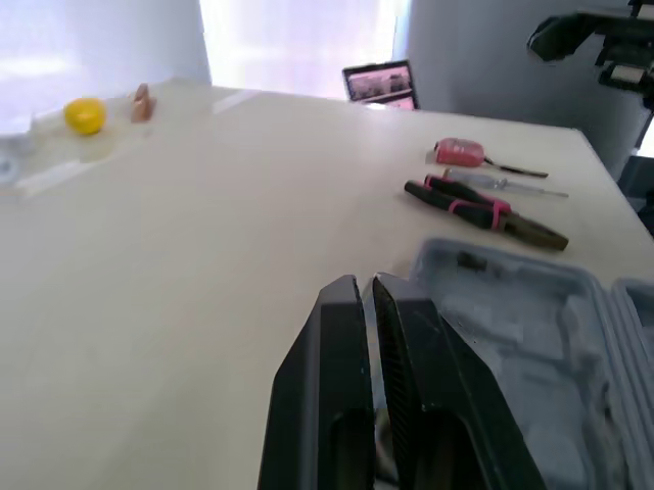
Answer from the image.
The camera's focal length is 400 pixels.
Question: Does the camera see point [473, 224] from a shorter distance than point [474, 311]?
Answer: no

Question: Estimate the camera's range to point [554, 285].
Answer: around 11.0 inches

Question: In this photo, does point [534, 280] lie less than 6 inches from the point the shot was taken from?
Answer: no

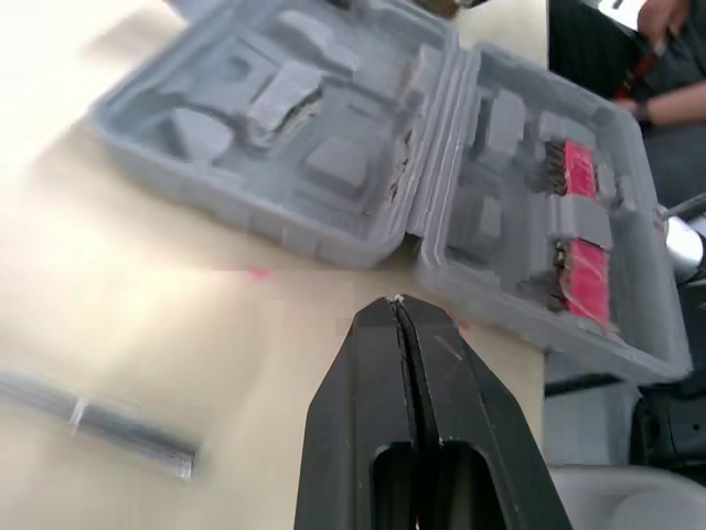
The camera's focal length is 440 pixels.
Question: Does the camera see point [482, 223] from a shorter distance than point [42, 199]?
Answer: no

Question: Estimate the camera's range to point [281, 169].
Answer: around 6.6 inches

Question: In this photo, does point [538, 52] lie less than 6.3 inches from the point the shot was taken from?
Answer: no

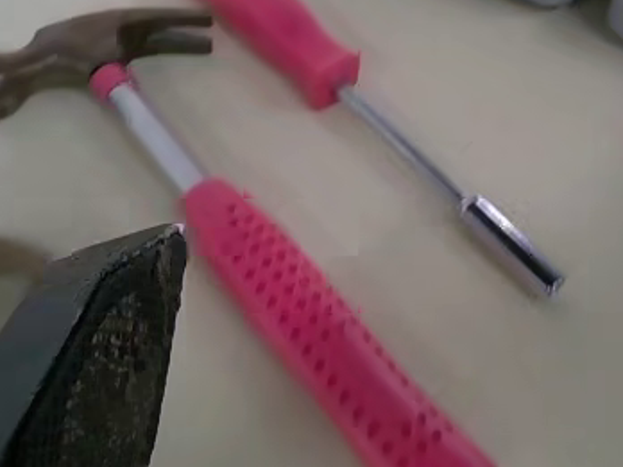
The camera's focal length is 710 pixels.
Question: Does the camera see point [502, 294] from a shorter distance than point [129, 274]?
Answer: no

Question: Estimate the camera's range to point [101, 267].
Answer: around 3.2 inches

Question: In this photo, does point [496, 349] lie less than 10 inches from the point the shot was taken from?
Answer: yes

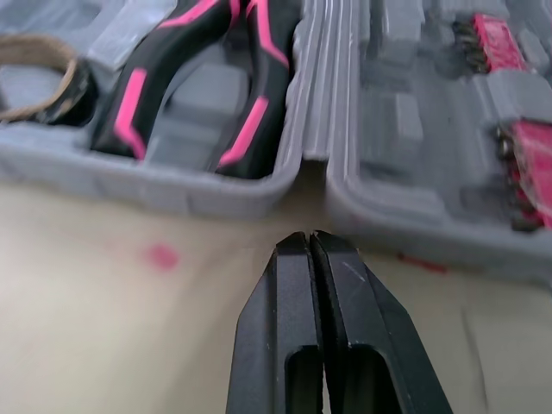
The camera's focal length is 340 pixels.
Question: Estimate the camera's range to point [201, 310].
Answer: around 3.5 inches

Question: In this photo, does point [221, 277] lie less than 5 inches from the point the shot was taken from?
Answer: yes

